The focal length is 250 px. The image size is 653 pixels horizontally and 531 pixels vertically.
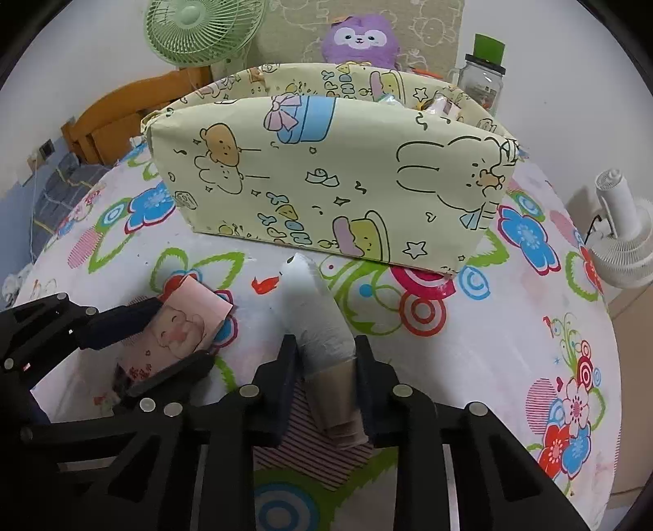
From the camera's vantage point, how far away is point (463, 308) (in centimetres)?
13.8

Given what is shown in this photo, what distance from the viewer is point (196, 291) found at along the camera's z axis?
134 mm

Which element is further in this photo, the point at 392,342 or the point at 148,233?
the point at 148,233

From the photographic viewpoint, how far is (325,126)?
0.084m

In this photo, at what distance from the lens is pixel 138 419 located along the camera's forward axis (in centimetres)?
5.3

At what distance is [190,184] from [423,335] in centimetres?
15.9

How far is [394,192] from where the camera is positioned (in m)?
0.106

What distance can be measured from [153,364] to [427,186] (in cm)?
16.3

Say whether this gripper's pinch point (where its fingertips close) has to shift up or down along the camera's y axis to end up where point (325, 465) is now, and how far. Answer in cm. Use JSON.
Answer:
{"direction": "down", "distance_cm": 4.9}

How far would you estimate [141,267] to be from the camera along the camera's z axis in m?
0.159

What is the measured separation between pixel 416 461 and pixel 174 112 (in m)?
0.164

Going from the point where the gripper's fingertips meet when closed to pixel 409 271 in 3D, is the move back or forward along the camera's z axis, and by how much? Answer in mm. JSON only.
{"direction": "forward", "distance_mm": 25}

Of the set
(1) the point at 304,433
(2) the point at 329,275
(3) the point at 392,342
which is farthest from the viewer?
(2) the point at 329,275

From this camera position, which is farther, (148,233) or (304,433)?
(148,233)

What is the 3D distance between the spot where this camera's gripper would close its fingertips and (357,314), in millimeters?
26

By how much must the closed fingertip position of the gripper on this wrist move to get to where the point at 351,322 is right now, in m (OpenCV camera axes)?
(0.014, -0.013, 0.006)

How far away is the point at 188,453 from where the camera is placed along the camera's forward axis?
0.172 ft

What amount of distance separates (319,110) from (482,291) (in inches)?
5.67

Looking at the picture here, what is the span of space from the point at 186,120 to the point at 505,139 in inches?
5.59

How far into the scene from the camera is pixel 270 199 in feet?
0.410

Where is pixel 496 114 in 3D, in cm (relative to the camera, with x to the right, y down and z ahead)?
(37.4, -35.9, 36.0)

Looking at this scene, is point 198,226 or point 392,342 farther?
point 198,226

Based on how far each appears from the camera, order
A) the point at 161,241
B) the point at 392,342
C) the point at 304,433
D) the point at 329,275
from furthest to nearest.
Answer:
the point at 161,241 > the point at 329,275 > the point at 392,342 > the point at 304,433

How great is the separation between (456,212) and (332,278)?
8.1cm

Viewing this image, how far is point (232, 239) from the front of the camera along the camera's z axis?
6.71 inches

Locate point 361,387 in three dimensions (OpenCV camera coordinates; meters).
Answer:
(0.014, 0.040, 0.087)

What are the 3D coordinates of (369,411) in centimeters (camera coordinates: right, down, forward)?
(1.4, 4.2, 7.2)
